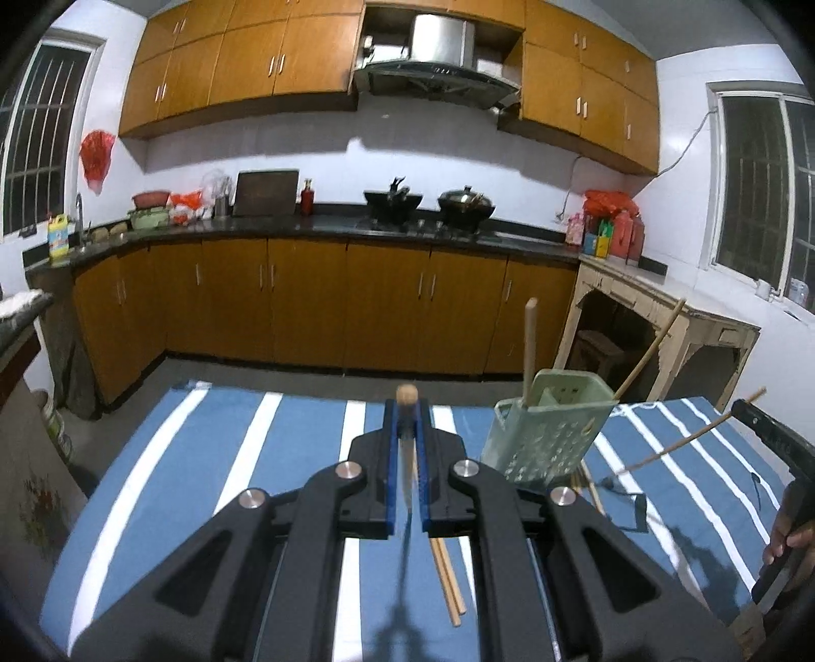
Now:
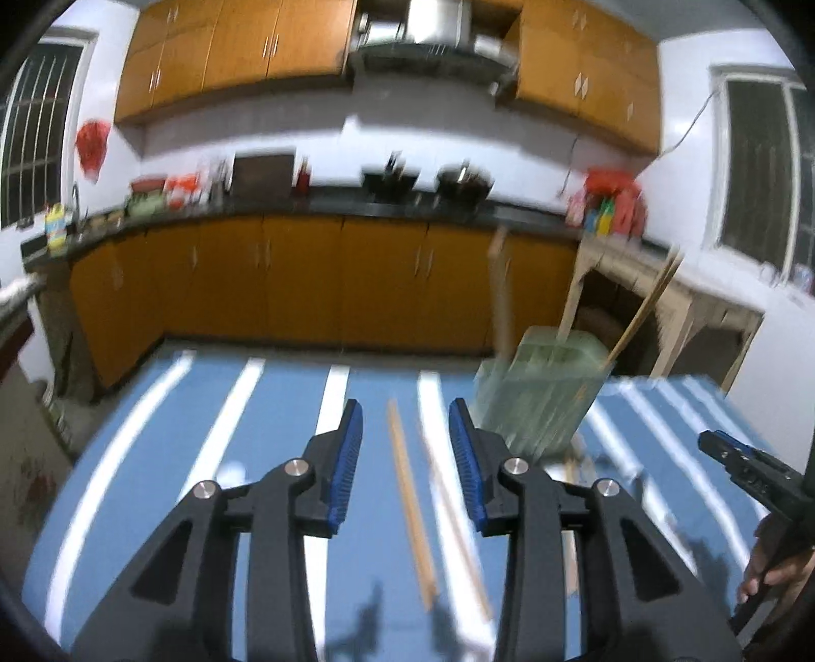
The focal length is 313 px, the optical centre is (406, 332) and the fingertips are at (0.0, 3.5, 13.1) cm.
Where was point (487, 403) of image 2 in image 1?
[506, 436]
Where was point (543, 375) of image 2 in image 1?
[556, 409]
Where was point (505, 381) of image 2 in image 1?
[523, 416]
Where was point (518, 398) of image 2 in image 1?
[534, 432]
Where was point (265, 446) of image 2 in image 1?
[290, 472]
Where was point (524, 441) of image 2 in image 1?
[537, 469]
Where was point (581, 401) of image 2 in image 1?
[589, 432]
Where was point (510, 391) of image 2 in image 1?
[527, 426]
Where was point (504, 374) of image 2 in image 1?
[522, 409]
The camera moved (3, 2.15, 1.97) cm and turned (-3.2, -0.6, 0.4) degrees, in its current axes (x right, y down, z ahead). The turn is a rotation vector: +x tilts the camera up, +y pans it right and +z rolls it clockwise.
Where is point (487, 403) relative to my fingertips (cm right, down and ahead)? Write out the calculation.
Match in image 1: (506, 436)
Lens distortion: too large to triangulate
Estimated depth: about 28.1 cm
Right of the camera: about 7.6 cm
Down from the camera: about 6.6 cm
From the fingertips = (right, down, depth) - fingertips = (7.6, 6.6, 28.1) - (0.0, 3.5, 13.1) = (7.6, 3.1, 15.0) cm
If I closed now, would that point be between the fingertips? no
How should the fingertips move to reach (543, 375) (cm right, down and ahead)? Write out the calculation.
Match in image 1: (556, 409)
Lens distortion: too large to triangulate
Estimated depth: about 25.5 cm
Right of the camera: about 12.0 cm
Down from the camera: about 3.8 cm
From the fingertips = (right, down, depth) - fingertips = (12.0, 3.8, 25.5) - (0.0, 3.5, 13.1) = (12.0, 0.3, 12.4) cm
If I closed now, would that point be between the fingertips? no
